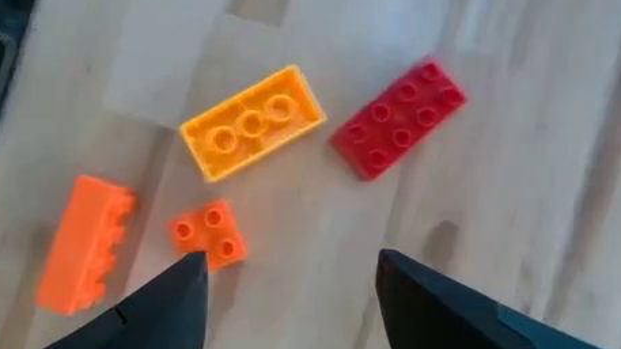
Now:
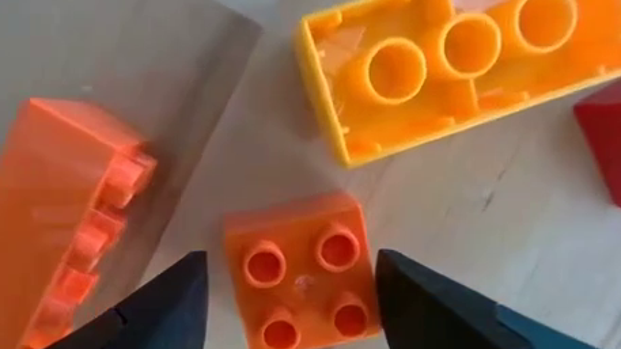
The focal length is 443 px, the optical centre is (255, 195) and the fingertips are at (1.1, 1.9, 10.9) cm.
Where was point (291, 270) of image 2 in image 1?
[195, 230]
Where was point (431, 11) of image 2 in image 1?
[234, 113]
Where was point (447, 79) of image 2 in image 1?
[249, 138]
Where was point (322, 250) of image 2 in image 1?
[207, 219]
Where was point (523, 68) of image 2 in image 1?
[282, 128]
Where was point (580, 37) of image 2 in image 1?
[298, 112]
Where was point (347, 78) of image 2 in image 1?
[203, 145]
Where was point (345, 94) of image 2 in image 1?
[204, 152]
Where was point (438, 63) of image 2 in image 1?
[240, 132]
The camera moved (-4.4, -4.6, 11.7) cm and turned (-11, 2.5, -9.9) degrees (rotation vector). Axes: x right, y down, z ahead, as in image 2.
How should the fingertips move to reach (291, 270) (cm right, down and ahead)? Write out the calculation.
In image 1: (195, 230)
Lens distortion: small
With the camera's turn undone = (195, 230) rotated by (11, -2.5, 9.9) degrees = (177, 132)
Shift in y = 132 - 270 = -138 px
Pixels from centre = 132 - 195 = -63 px
Depth = (focal length * move down - pixels from centre * move ahead) / shift = (443 * (-4.6) - (-63) * 11.7) / (-138) = (-2037.8 - (-737.1)) / (-138) = -1300.7 / (-138) = 9.4 cm
Right of the camera = (x - centre x) * depth / focal length = (291 - 255) * 9.4 / 443 = 0.8 cm
Down from the camera = (y - centre y) * depth / focal length = (270 - 195) * 9.4 / 443 = 1.6 cm
From the fingertips = (right, down, depth) - fingertips = (0.8, 1.6, 9.4) - (1.1, 1.9, 10.9) = (-0.3, -0.3, -1.5) cm
Is that point where the fingertips would close? yes
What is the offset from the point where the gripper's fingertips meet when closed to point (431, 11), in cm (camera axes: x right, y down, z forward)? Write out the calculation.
In image 1: (234, 113)
Lens distortion: small
With the camera's turn undone = (234, 113) rotated by (11, -2.5, 9.9) degrees = (236, 16)
Shift in x = 236 - 431 = -195 px
Pixels from centre = 236 - 255 = -19 px
Depth = (focal length * move right - pixels from centre * move ahead) / shift = (443 * (-4.4) - (-19) * 11.7) / (-195) = (-1949.2 - (-222.3)) / (-195) = -1726.9 / (-195) = 8.9 cm
Right of the camera = (x - centre x) * depth / focal length = (431 - 255) * 8.9 / 443 = 3.5 cm
Down from the camera = (y - centre y) * depth / focal length = (11 - 195) * 8.9 / 443 = -3.7 cm
From the fingertips = (right, down, depth) - fingertips = (3.5, -3.7, 8.9) - (1.1, 1.9, 10.9) = (2.4, -5.6, -2.0) cm
Is that point where the fingertips would close? no
